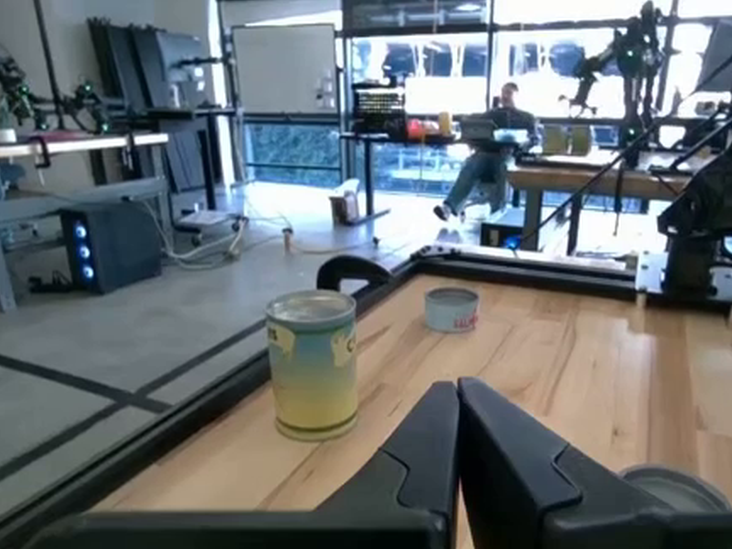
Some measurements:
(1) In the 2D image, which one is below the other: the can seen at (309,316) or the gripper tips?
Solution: The gripper tips
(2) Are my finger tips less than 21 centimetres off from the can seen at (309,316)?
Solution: Nope
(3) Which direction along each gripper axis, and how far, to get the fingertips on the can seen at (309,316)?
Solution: 7.9 centimetres left, 8.6 centimetres down and 27.5 centimetres forward
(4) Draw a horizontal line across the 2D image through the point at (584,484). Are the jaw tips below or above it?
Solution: Above
